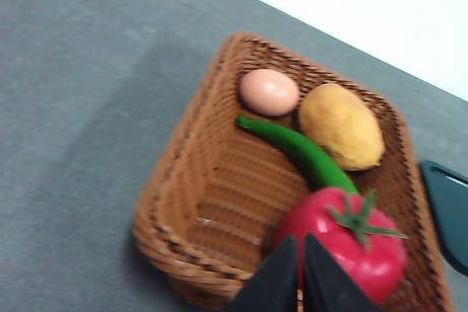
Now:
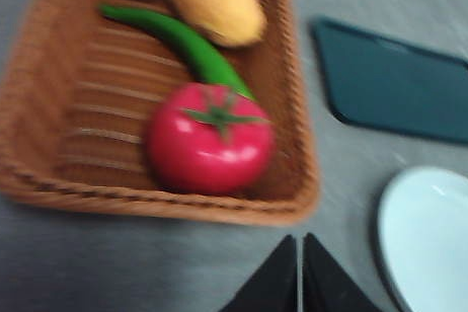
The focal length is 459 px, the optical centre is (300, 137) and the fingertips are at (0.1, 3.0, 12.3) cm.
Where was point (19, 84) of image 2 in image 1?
[177, 162]
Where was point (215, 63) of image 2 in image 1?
[339, 178]
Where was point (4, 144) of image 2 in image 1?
[161, 210]
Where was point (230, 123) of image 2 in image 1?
[367, 232]
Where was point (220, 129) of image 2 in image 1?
[357, 235]
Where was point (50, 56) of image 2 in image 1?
[199, 147]
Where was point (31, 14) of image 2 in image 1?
[193, 108]
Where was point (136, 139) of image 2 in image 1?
[259, 241]
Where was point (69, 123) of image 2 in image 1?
[199, 213]
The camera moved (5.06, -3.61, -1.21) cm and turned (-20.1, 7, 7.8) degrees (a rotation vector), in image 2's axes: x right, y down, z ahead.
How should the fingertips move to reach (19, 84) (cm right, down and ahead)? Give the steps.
Match in image 1: (177, 162)
Lens distortion: small
Corrected for the turn = (177, 162) rotated by (20.1, -7, -7.8) degrees = (102, 17)
Parallax in x = 102 − 19 = 83 px
Pixels from centre = 102 − 300 = -198 px
Depth = (focal length × move right − pixels from centre × move ahead) / parallax = (459 × 5.06 − (-198) × (-1.21)) / 83 = (2322.54 − 239.58) / 83 = 2082.96 / 83 = 25.1 cm
Right of the camera ≈ -15.2 cm
Down from the camera ≈ -2.9 cm
Offset = (right, down, depth) − fingertips = (-15.2, -2.9, 25.1) − (0.1, 3.0, 12.3) = (-15.3, -5.9, 12.8) cm
Would closing now pinch that exact spot? no
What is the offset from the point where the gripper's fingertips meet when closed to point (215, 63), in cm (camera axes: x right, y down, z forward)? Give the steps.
Match in image 1: (339, 178)
Lens distortion: small
Corrected for the turn = (339, 178) rotated by (20.1, -7, -7.8) degrees = (277, 12)
Parallax in x = 277 − 215 = 62 px
Pixels from centre = 277 − 300 = -23 px
Depth = (focal length × move right − pixels from centre × move ahead) / parallax = (459 × 5.06 − (-23) × (-1.21)) / 62 = (2322.54 − 27.83) / 62 = 2294.71 / 62 = 37.0 cm
Right of the camera = (x − centre x) × depth / focal length = (215 − 300) × 37.0 / 459 = -6.9 cm
Down from the camera = (y − centre y) × depth / focal length = (63 − 137) × 37.0 / 459 = -6.0 cm
Offset = (right, down, depth) − fingertips = (-6.9, -6.0, 37.0) − (0.1, 3.0, 12.3) = (-7.0, -9.0, 24.7) cm
Would closing now pinch that exact spot? no
